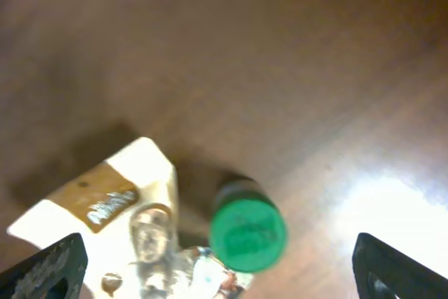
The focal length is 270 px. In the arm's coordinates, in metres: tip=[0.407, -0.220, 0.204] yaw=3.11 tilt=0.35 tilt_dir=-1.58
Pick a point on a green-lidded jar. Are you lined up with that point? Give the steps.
Green-lidded jar: pixel (249, 227)
Going straight down, the gripper lands at: (224, 165)
Error right in the image ≈ 0.021 m
Error up in the image ≈ -0.041 m
Image right, in the arm's axes = (cos(yaw), sin(yaw)) = (cos(3.11), sin(3.11)) = (-1.000, 0.032)
Image up, in the arm's axes = (-sin(yaw), cos(yaw)) = (-0.032, -1.000)
Move = error right * image right + error up * image up = 0.021 * (-1.000, 0.032) + (-0.041) * (-0.032, -1.000) = (-0.020, 0.042) m
Target = tip + move = (0.407, -0.220) + (-0.020, 0.042) = (0.387, -0.178) m
Length of the move = sqrt((-0.020)^2 + 0.042^2) = 0.047 m
Lined up (within 0.02 m)? 0.047 >= 0.02, so no
